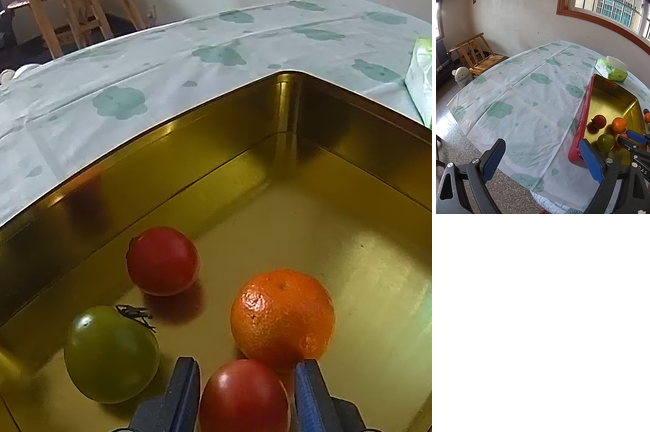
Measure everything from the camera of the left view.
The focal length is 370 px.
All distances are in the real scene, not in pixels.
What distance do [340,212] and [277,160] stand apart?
0.180ft

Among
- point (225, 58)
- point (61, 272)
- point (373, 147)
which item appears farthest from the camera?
point (225, 58)

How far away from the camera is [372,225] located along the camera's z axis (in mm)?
190

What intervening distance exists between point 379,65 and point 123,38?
1.008 ft

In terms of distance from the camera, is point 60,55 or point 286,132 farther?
point 60,55

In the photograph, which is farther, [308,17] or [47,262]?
[308,17]

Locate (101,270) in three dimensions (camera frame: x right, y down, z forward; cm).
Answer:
(-5.8, 2.6, 18.2)

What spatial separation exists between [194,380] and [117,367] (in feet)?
0.105

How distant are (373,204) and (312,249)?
2.03 inches

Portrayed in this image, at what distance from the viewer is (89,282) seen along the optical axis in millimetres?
177

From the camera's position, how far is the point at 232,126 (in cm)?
21.3

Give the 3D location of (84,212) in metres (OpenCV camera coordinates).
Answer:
(-0.063, -0.003, 0.171)

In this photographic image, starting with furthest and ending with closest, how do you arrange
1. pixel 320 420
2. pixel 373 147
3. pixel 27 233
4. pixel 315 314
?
pixel 373 147 → pixel 27 233 → pixel 315 314 → pixel 320 420

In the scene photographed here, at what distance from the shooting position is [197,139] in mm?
200

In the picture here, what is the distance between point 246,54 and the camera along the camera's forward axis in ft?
1.194

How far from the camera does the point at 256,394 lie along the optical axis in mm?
102

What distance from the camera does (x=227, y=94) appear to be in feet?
0.643

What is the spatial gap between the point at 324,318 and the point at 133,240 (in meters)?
0.088

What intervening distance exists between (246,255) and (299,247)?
0.090 ft

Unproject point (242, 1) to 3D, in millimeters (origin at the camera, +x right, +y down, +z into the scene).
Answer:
(81, -797, 1207)

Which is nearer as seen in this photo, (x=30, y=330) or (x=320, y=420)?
(x=320, y=420)

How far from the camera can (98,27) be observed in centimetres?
121.0

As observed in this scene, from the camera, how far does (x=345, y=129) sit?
0.211 m
